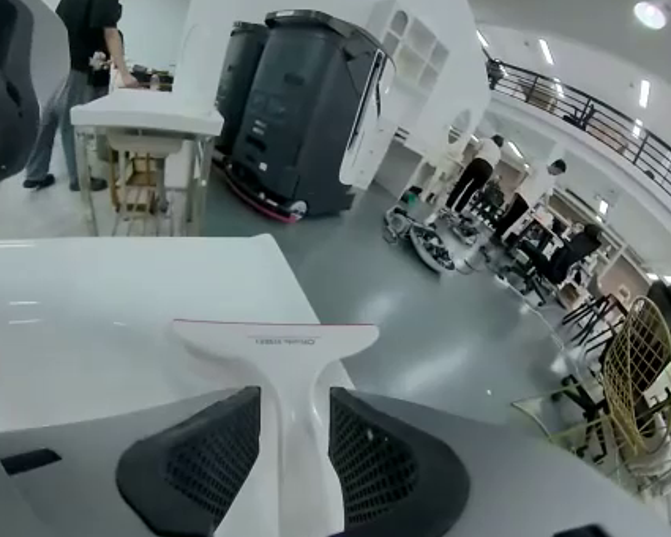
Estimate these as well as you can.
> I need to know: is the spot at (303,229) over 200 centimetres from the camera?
no
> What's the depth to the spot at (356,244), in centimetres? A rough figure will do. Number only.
144
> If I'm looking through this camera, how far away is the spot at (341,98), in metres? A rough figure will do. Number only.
0.99
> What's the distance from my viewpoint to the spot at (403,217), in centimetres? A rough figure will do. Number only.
180
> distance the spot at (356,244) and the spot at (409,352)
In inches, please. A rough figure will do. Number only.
28
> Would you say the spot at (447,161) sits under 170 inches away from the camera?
yes
